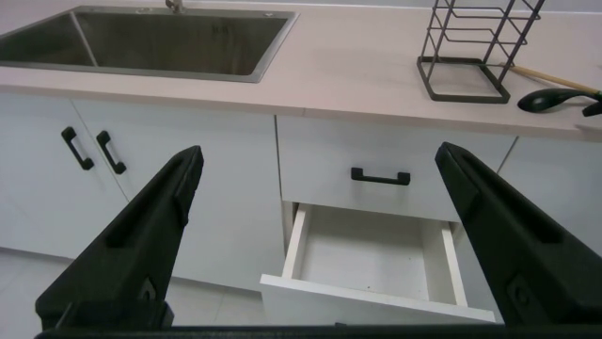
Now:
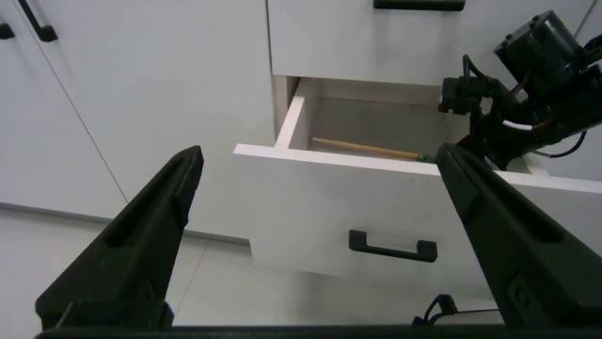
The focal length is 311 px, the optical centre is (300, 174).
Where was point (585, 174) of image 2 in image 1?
hidden
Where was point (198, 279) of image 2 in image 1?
[218, 321]
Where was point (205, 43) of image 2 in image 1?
[235, 183]
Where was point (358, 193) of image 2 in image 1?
[339, 310]
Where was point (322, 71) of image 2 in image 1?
[317, 204]
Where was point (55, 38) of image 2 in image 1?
[125, 169]
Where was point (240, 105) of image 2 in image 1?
[258, 217]
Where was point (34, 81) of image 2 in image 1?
[102, 189]
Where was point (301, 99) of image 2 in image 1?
[303, 213]
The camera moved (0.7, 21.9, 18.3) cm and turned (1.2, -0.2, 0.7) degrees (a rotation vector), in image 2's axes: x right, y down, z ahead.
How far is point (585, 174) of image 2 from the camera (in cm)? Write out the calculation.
In image 1: hidden, so can't triangulate
Depth by eye ~ 48.5 cm
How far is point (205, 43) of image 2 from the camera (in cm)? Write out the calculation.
In image 1: (235, 183)
Lens distortion: small
Without the rotation = (235, 183) rotated by (-1.2, 0.2, -0.7) degrees = (236, 190)
Disparity in y = 190 - 43 = 147 px
Pixels from centre = 190 - 174 = 16 px
Depth = (focal length * move down - pixels from centre * move ahead) / disparity = (311 * 21.9 - 16 * 18.3) / 147 = (6810.9 - 292.8) / 147 = 6518.1 / 147 = 44.3 cm
